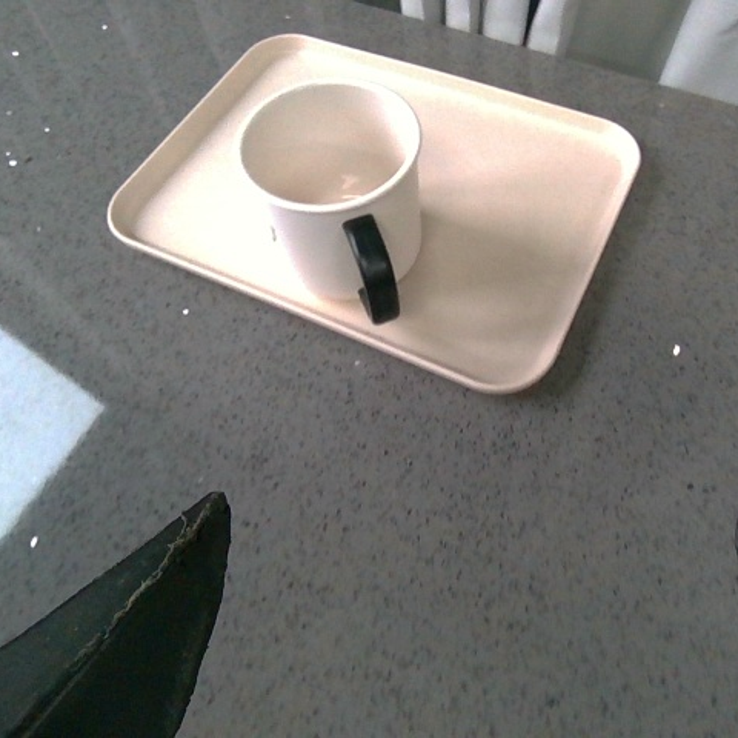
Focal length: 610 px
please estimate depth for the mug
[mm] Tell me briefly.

I'd estimate 364 millimeters.

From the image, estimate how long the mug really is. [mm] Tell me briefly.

It measures roughly 118 millimeters.

